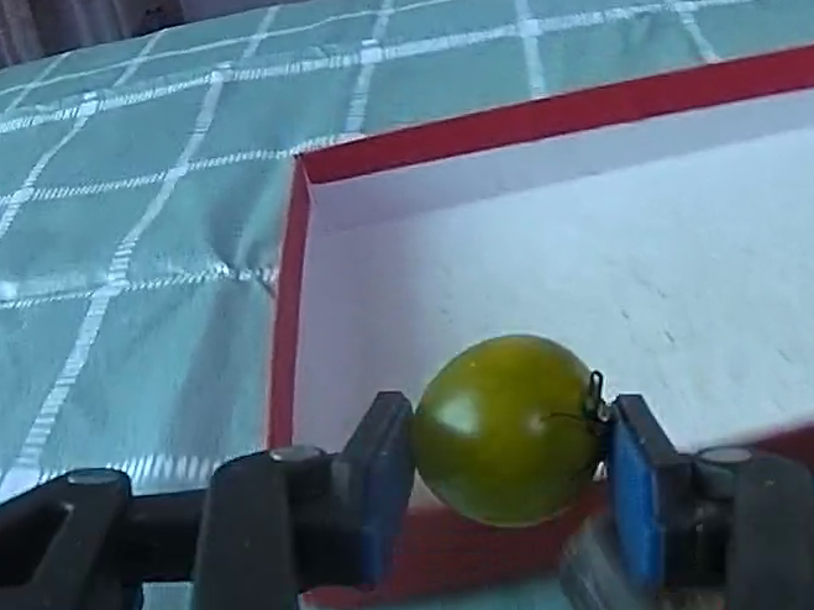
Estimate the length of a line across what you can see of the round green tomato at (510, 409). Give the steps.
Real size ~ 3.2 cm
Edges: (498, 528), (518, 335)
Size in the image = sqrt((518 - 498)**2 + (528 - 335)**2) = 194 px
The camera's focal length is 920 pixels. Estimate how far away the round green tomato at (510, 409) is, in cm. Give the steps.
Depth = focal length * real size / size in the image = 920 * 3.2 / 194 = 15.2 cm
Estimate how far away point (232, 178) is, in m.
0.40
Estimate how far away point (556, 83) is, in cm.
44.9
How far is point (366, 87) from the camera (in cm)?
47.8
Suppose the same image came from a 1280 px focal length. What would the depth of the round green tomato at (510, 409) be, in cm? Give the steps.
Depth = focal length * real size / size in the image = 1280 * 3.2 / 194 = 21.1 cm
